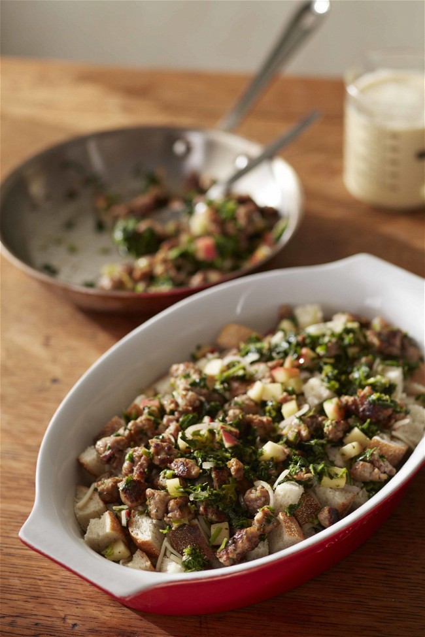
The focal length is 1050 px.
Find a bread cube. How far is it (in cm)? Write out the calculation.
Location: (104, 532)
Edges: (87, 543), (119, 522)
Apparent size = √((119 - 87)² + (543 - 522)²) = 38 px
Real size ≈ 2.2 cm
Distance from the camera = focal length · real size / apparent size = 1050 · 2.2 / 38 = 60.8 cm
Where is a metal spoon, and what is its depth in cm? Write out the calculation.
Location: (240, 173)
Edges: (163, 223), (320, 114)
Apparent size = √((320 - 163)² + (223 - 114)²) = 191 px
Real size ≈ 16.9 cm
Distance from the camera = focal length · real size / apparent size = 1050 · 16.9 / 191 = 92.9 cm
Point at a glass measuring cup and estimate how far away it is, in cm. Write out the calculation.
Location: (386, 129)
Edges: (385, 207), (386, 50)
Apparent size = √((386 - 385)² + (207 - 50)²) = 157 px
Real size ≈ 13.5 cm
Distance from the camera = focal length · real size / apparent size = 1050 · 13.5 / 157 = 90.3 cm
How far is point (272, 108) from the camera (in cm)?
109.8
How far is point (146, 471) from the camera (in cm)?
63.3
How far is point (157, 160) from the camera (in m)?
1.005
